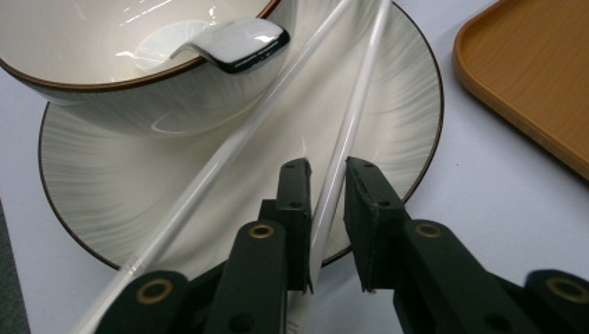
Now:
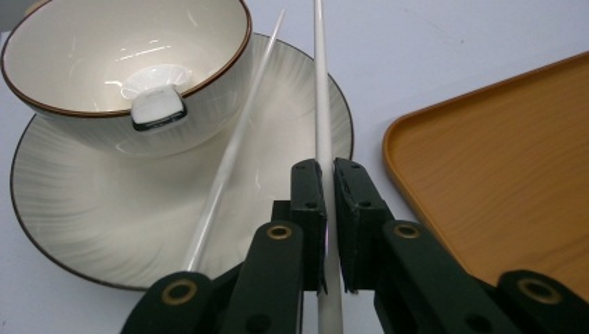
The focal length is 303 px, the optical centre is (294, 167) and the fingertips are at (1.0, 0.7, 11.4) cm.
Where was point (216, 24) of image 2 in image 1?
out of view
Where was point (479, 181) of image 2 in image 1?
[579, 71]
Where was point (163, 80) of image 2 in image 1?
[180, 41]
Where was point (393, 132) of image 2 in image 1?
[465, 38]
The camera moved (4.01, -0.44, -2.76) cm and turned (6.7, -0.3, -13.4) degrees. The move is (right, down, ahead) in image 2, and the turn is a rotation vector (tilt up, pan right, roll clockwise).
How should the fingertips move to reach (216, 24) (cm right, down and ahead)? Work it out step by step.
Same point in image 1: out of view, so can't triangulate
Estimated depth ≈ 17.5 cm
Right of the camera = (x - centre x) · depth / focal length = (216 - 294) · 17.5 / 303 = -4.5 cm
Down from the camera = (y - centre y) · depth / focal length = (24 - 167) · 17.5 / 303 = -8.3 cm
Offset = (right, down, depth) - fingertips = (-4.5, -8.3, 17.5) - (1.0, 0.7, 11.4) = (-5.5, -9.0, 6.1) cm
Between the fingers? no
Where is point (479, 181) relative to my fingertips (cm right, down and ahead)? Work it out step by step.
Same point in image 1: (579, 71)
Lens distortion: small
Corrected for the turn = (579, 71) rotated by (-6.7, 0.3, 13.4) degrees = (587, 175)
Parallax in x = 587 - 479 = 108 px
Pixels from centre = 587 - 294 = 293 px
Depth = (focal length · move right - pixels from centre · move ahead) / parallax = (303 · 4.01 - 293 · (-2.76)) / 108 = (1215.03 - (-808.68)) / 108 = 2023.71 / 108 = 18.7 cm
Right of the camera = (x - centre x) · depth / focal length = (479 - 294) · 18.7 / 303 = 11.4 cm
Down from the camera = (y - centre y) · depth / focal length = (181 - 167) · 18.7 / 303 = 0.9 cm
Offset = (right, down, depth) - fingertips = (11.4, 0.9, 18.7) - (1.0, 0.7, 11.4) = (10.4, 0.2, 7.3) cm
Between the fingers? no
